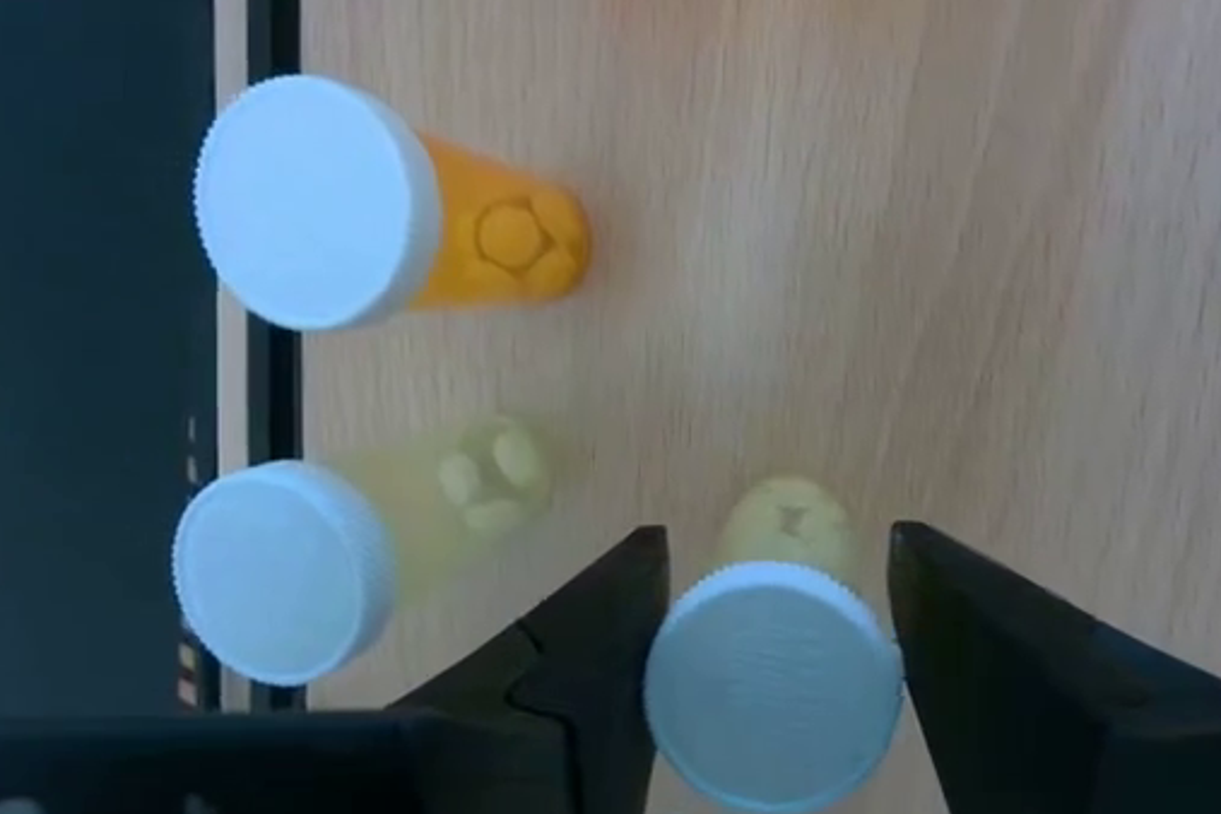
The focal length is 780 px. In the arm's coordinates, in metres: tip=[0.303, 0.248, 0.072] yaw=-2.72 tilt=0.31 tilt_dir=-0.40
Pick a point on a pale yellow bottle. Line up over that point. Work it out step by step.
Pale yellow bottle: pixel (776, 670)
Where the gripper would land: (778, 560)
Offset right in the picture ≈ 0.004 m
Offset up in the picture ≈ -0.002 m
Picture right, in the arm's axes = (cos(yaw), sin(yaw)) = (cos(-2.72), sin(-2.72)) = (-0.912, -0.409)
Picture up, in the arm's axes = (-sin(yaw), cos(yaw)) = (0.409, -0.912)
Move = offset right × picture right + offset up × picture up = 0.004 × (-0.912, -0.409) + (-0.002) × (0.409, -0.912) = (-0.004, 0.000) m
New position = tip + move = (0.303, 0.248) + (-0.004, 0.000) = (0.299, 0.248) m
Distance to move = √((-0.004)² + 0.000²) = 0.004 m
Lined up before moving (within 0.02 m)? 0.004 < 0.02, so yes
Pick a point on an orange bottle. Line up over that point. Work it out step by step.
Orange bottle: pixel (323, 205)
Where the gripper would land: (778, 560)
Offset right in the picture ≈ -0.041 m
Offset up in the picture ≈ 0.045 m
Picture right, in the arm's axes = (cos(yaw), sin(yaw)) = (cos(-2.72), sin(-2.72)) = (-0.912, -0.409)
Picture up, in the arm's axes = (-sin(yaw), cos(yaw)) = (0.409, -0.912)
Move = offset right × picture right + offset up × picture up = -0.041 × (-0.912, -0.409) + 0.045 × (0.409, -0.912) = (0.056, -0.024) m
New position = tip + move = (0.303, 0.248) + (0.056, -0.024) = (0.359, 0.224) m
Distance to move = √(0.056² + (-0.024)²) = 0.061 m
Lined up before moving (within 0.02 m)? 0.061 ≥ 0.02, so no
